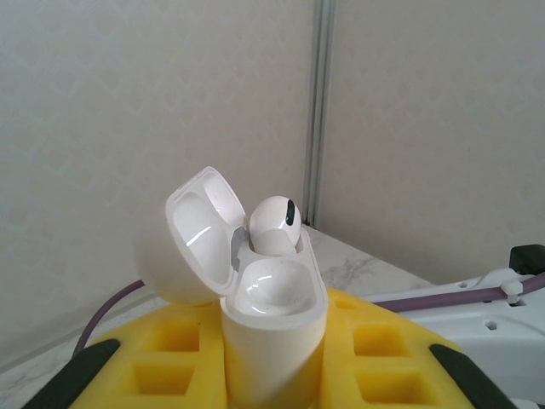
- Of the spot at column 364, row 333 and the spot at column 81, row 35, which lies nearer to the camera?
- That's the spot at column 364, row 333.
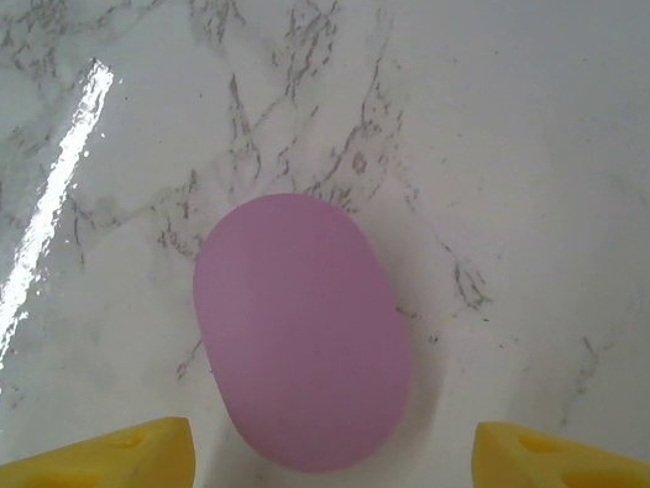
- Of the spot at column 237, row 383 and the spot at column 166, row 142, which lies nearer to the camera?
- That's the spot at column 237, row 383.
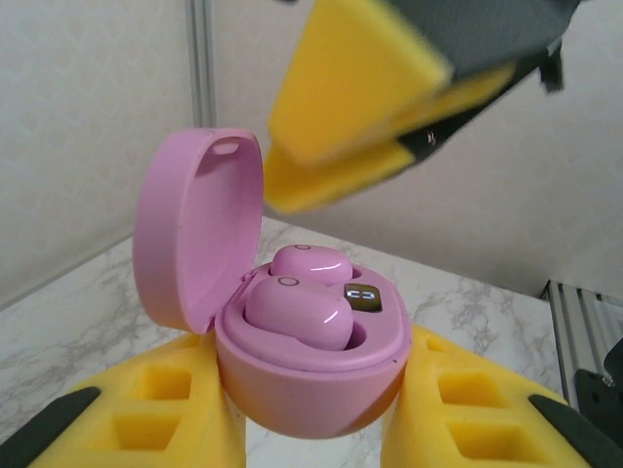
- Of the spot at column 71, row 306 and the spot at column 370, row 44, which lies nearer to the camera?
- That's the spot at column 370, row 44.
